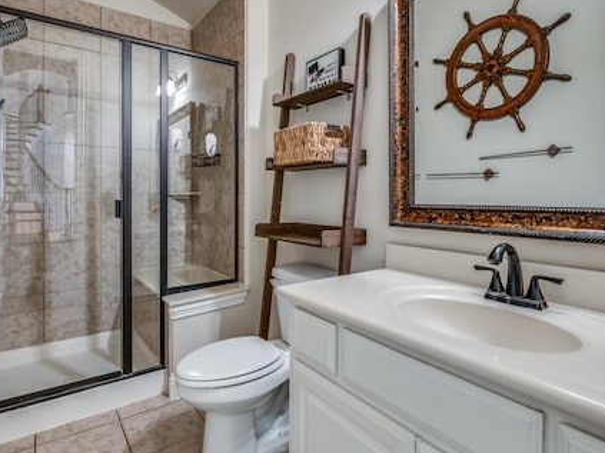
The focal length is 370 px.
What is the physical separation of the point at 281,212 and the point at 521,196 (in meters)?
1.34

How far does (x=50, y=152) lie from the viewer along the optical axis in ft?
7.32

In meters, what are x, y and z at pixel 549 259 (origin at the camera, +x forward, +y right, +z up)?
(1.04, 0.71, -0.09)

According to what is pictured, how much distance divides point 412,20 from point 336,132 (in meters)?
0.51

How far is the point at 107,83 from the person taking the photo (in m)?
2.10

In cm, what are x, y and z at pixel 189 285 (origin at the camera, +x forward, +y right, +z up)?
(219, -67, -34)

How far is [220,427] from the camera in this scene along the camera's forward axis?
1.50 m

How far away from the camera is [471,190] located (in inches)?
48.2

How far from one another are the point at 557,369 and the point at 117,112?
2.18 meters

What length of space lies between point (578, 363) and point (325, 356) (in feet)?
1.91

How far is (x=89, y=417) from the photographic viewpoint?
1.86 m

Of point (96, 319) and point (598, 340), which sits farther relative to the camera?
point (96, 319)

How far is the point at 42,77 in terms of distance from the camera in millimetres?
2182

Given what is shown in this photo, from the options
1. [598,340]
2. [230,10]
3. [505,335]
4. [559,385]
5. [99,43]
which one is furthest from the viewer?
[230,10]

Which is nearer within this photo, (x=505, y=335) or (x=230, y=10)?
(x=505, y=335)

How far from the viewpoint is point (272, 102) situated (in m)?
2.03

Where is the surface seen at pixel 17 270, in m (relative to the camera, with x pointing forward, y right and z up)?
(2.30, -1.76, -0.27)

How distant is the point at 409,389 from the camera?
807mm

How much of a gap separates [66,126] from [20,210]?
57 cm

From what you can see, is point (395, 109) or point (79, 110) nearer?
point (395, 109)

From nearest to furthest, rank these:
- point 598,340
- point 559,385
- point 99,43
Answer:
point 559,385, point 598,340, point 99,43

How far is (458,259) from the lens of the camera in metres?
1.23

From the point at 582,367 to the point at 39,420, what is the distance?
2138 millimetres
